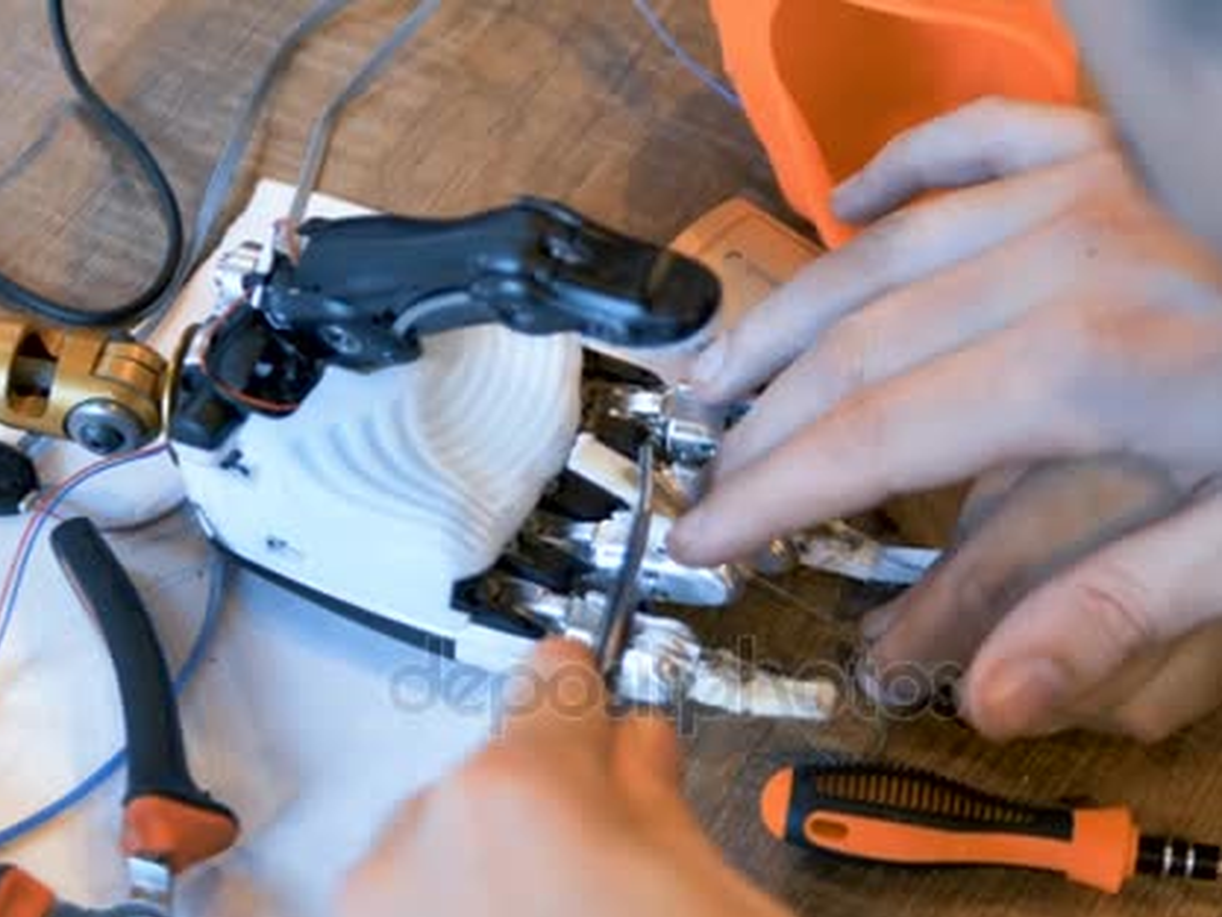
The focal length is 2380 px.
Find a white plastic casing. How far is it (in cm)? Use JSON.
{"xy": [398, 474], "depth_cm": 66.4}
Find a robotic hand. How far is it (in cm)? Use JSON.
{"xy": [424, 430], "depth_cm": 66.2}
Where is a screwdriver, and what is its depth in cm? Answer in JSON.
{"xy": [979, 827], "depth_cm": 67.0}
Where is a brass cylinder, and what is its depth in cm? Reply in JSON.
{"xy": [36, 374], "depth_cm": 68.2}
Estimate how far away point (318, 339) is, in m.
0.64
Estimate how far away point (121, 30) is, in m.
0.84
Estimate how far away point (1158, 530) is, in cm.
66.0
